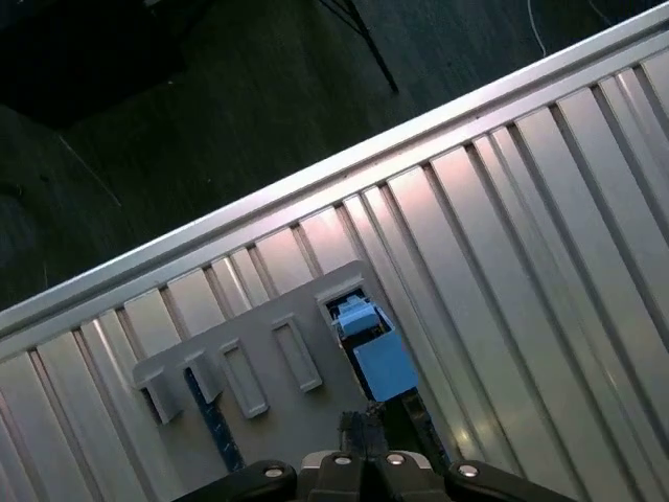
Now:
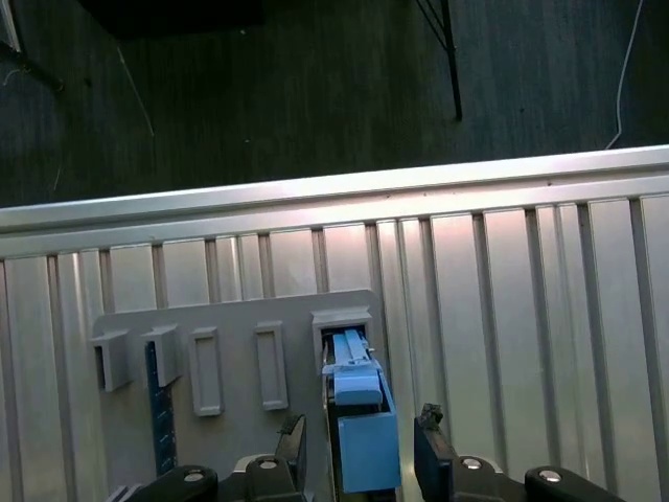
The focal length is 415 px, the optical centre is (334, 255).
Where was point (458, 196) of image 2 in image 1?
[404, 154]
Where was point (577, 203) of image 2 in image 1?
[506, 125]
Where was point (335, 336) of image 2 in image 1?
[339, 305]
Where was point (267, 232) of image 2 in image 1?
[252, 243]
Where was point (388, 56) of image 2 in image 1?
[311, 58]
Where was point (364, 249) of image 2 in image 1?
[340, 227]
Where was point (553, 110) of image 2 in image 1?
[478, 53]
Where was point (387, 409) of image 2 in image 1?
[388, 329]
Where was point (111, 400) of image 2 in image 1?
[170, 431]
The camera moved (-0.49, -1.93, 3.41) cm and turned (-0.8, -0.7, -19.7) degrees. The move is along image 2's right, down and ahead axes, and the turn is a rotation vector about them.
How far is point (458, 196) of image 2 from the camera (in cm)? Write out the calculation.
Same point in image 1: (404, 154)
Lens distortion: small
Corrected for the turn = (404, 154) rotated by (0.8, 0.7, 19.7) degrees = (440, 178)
Disparity in x = 440 - 458 = -18 px
Pixels from centre = 440 - 334 = 106 px
Depth = (focal length * move right - pixels from centre * move ahead) / disparity = (415 * (-0.49) - 106 * 3.41) / (-18) = (-203.35 - 361.46) / (-18) = -564.81 / (-18) = 31.4 cm
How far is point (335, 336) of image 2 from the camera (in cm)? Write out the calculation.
Same point in image 1: (339, 305)
Lens distortion: small
Corrected for the turn = (339, 305) rotated by (0.8, 0.7, 19.7) degrees = (328, 299)
Disparity in y = 299 - 336 = -37 px
Pixels from centre = 299 - 255 = 44 px
Depth = (focal length * move down - pixels from centre * move ahead) / disparity = (415 * (-1.93) - 44 * 3.41) / (-37) = (-800.95 - 150.04) / (-37) = -950.99 / (-37) = 25.7 cm
